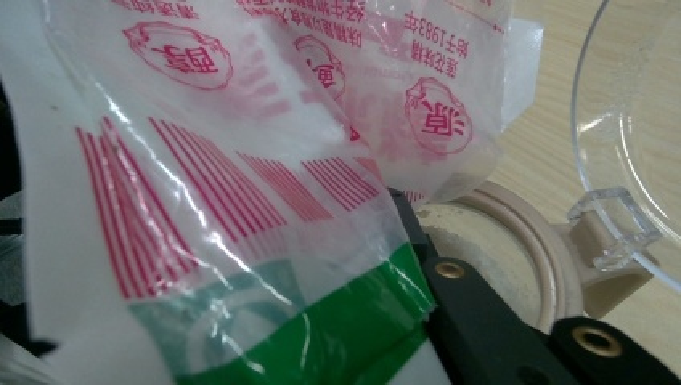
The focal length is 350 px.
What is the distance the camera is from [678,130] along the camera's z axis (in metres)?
0.222

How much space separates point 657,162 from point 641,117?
3.9 cm

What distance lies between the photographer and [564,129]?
0.785ft

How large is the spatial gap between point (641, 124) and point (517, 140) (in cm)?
7.8

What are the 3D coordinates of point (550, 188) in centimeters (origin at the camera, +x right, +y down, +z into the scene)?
(13.1, -0.2, 21.6)

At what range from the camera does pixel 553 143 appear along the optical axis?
0.235 metres

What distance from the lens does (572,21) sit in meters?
0.302

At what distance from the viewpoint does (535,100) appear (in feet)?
0.850

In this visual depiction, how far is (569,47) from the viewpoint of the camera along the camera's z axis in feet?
0.934

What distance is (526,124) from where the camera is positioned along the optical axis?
24.8cm

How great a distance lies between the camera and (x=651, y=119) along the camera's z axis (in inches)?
9.07

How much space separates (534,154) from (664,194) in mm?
71

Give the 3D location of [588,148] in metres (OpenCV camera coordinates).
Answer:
(0.163, -0.029, 0.228)

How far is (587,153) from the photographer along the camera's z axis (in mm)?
226

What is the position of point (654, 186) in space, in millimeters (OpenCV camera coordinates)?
(185, -3, 204)
